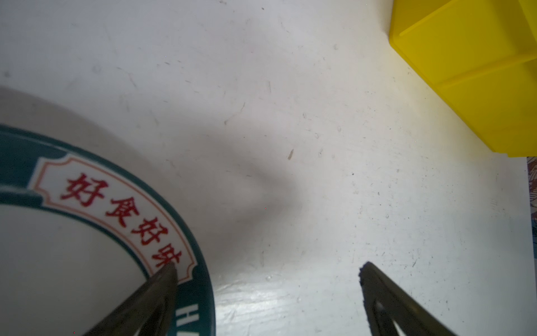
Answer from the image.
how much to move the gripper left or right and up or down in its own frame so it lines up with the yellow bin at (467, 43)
196mm to the right, then 103mm up

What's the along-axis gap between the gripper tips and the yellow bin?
Approx. 148mm

